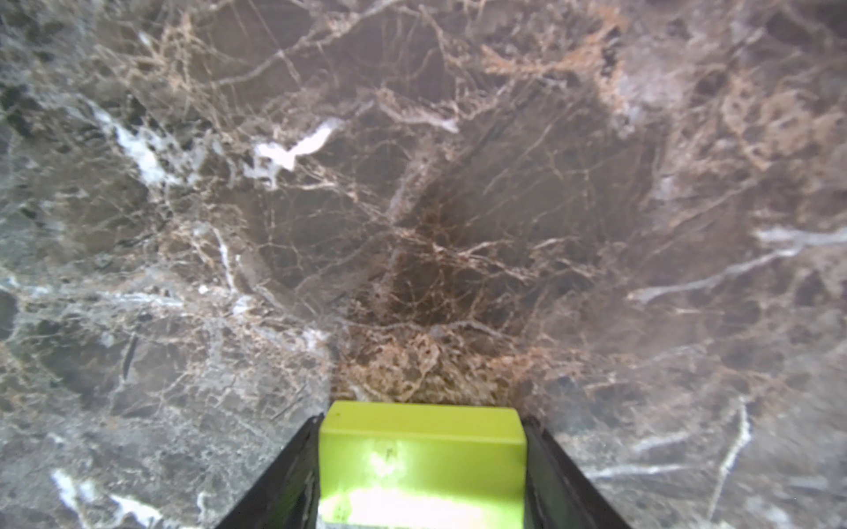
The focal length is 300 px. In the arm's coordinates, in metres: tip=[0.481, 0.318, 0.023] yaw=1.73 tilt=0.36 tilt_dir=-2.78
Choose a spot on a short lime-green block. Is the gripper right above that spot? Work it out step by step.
Short lime-green block: at (419, 465)
Spot straight below the gripper: (422, 434)
Error right in the image ≈ 0.001 m
Error up in the image ≈ 0.001 m
Image right, in the arm's axes = (cos(yaw), sin(yaw)) = (cos(1.73), sin(1.73)) = (-0.159, 0.987)
Image up, in the arm's axes = (-sin(yaw), cos(yaw)) = (-0.987, -0.159)
Move = error right × image right + error up × image up = 0.001 × (-0.159, 0.987) + 0.001 × (-0.987, -0.159) = (-0.001, 0.001) m
New position = tip + move = (0.481, 0.318) + (-0.001, 0.001) = (0.480, 0.319) m
Distance to move = √((-0.001)² + 0.001²) = 0.001 m
Lined up (within 0.02 m)? 0.001 < 0.02, so yes
